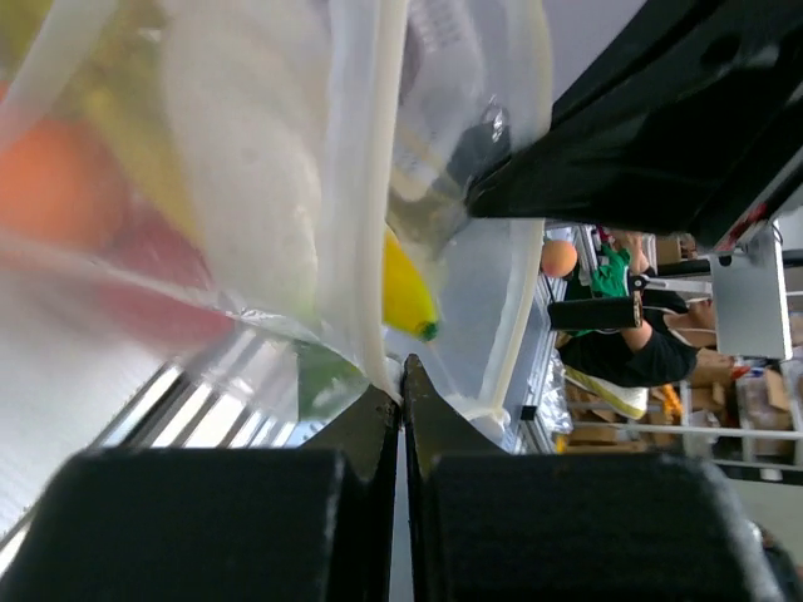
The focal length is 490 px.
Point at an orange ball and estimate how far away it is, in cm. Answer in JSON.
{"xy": [558, 253], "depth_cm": 99.2}
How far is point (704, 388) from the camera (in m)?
4.244
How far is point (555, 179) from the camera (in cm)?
15.5
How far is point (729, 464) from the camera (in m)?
4.033
